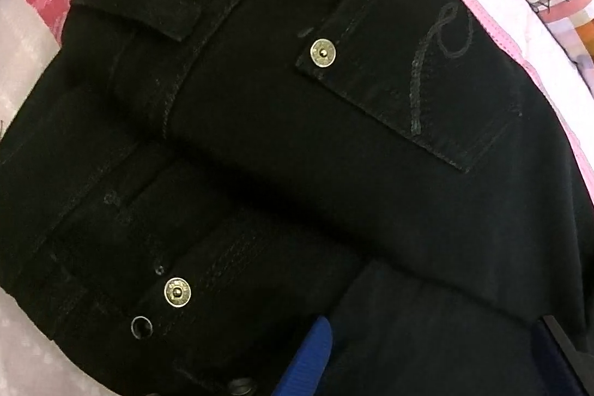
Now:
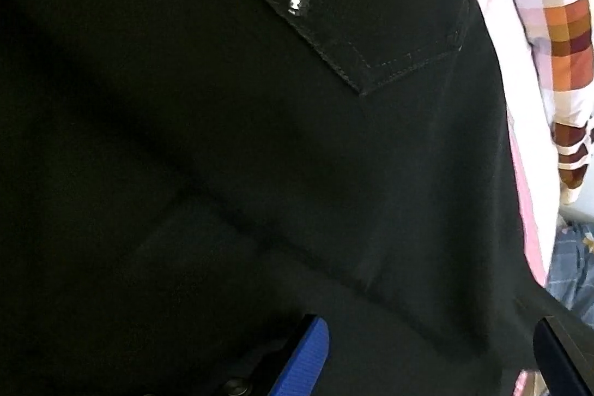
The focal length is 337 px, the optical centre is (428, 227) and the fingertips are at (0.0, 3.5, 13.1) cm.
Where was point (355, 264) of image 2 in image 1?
[482, 288]
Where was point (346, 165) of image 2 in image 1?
[463, 222]
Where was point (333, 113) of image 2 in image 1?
[447, 190]
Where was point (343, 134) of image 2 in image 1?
[456, 202]
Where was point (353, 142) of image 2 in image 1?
[463, 205]
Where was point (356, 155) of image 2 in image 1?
[467, 214]
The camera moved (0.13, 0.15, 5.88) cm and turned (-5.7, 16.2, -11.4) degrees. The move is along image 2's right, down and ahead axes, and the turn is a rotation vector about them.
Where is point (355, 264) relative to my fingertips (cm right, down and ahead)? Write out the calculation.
Same point in image 1: (482, 288)
Lens distortion: too large to triangulate
Depth ≈ 14.1 cm
Right of the camera = (x - centre x) × depth / focal length = (355 - 428) × 14.1 / 337 = -3.1 cm
Down from the camera = (y - centre y) × depth / focal length = (264 - 227) × 14.1 / 337 = 1.5 cm
From the fingertips = (right, down, depth) - fingertips = (-3.1, 1.5, 14.1) - (0.0, 3.5, 13.1) = (-3.1, -2.0, 1.0) cm
Between the fingers? no
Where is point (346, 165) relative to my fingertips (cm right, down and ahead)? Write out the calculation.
Same point in image 1: (463, 222)
Lens distortion: too large to triangulate
Depth ≈ 12.4 cm
Right of the camera = (x - centre x) × depth / focal length = (346 - 428) × 12.4 / 337 = -3.0 cm
Down from the camera = (y - centre y) × depth / focal length = (165 - 227) × 12.4 / 337 = -2.3 cm
From the fingertips = (right, down, depth) - fingertips = (-3.0, -2.3, 12.4) - (0.0, 3.5, 13.1) = (-3.0, -5.8, -0.7) cm
Between the fingers? no
